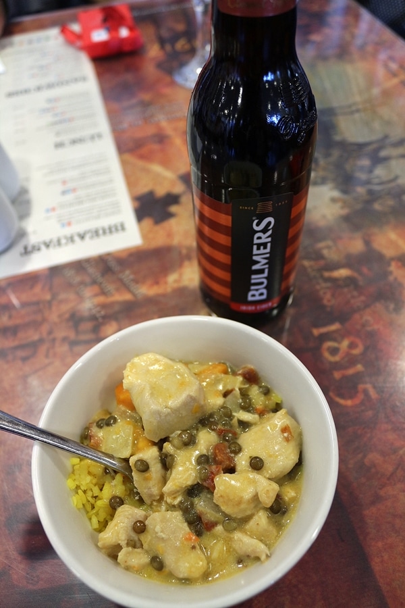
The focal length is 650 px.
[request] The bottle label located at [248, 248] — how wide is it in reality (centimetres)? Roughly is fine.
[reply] 7
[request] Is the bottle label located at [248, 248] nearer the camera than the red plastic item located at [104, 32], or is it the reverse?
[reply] bottle label
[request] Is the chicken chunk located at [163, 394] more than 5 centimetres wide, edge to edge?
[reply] no
